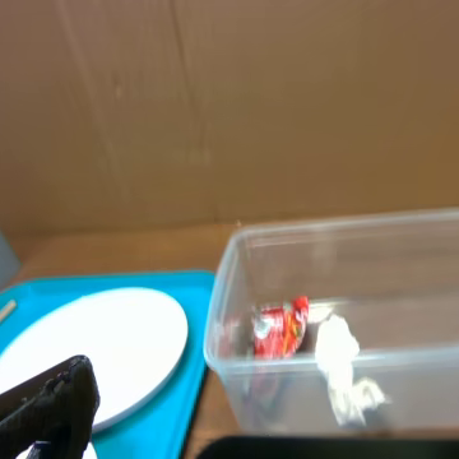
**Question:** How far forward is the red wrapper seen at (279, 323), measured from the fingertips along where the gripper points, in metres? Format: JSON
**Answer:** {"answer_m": 0.28}

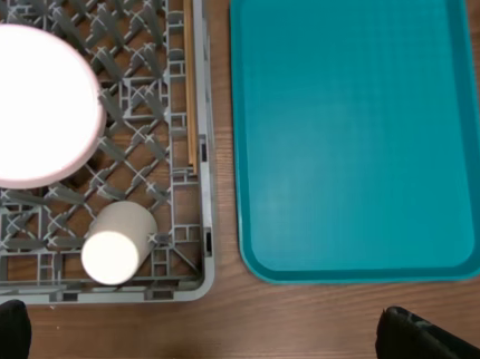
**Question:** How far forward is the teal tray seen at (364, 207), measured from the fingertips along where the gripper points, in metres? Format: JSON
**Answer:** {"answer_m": 0.33}

